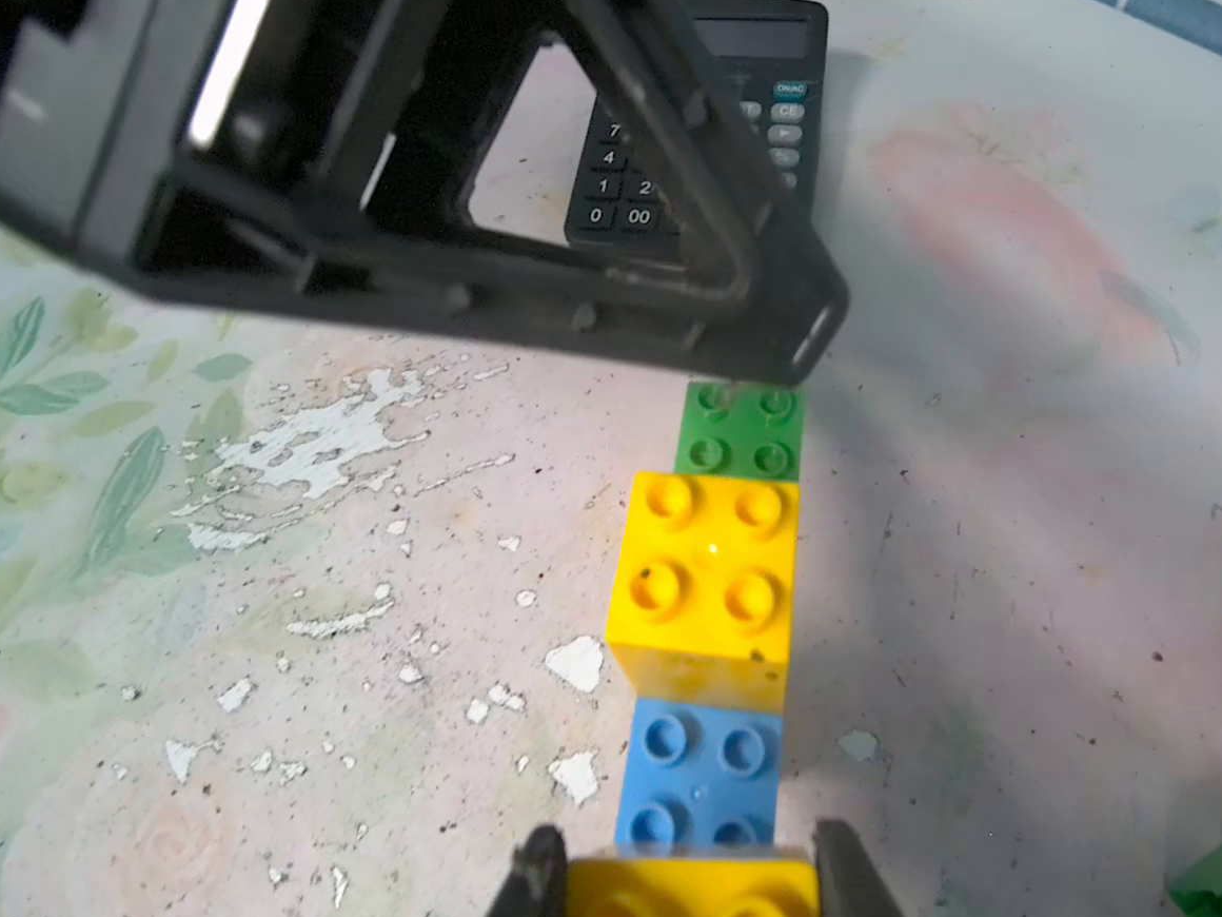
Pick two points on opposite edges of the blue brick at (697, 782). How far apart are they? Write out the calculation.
True size: about 2.7 cm
Edges: (625, 774), (778, 791)
Apparent size = sqrt((778 - 625)^2 + (791 - 774)^2) = 154 px
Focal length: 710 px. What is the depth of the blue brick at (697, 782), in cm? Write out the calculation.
Depth = focal length * true size / apparent size = 710 * 2.7 / 154 = 12.4 cm
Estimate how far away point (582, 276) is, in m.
0.092
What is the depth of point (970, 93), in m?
0.403
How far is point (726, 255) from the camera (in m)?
0.094
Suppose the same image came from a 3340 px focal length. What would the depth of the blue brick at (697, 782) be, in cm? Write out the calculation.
Depth = focal length * true size / apparent size = 3340 * 2.7 / 154 = 58.6 cm
